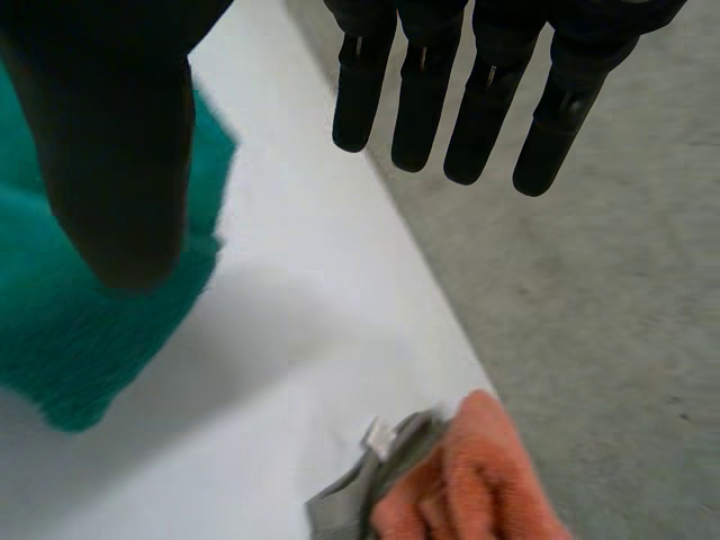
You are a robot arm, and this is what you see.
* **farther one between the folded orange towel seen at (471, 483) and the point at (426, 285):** The point at (426, 285).
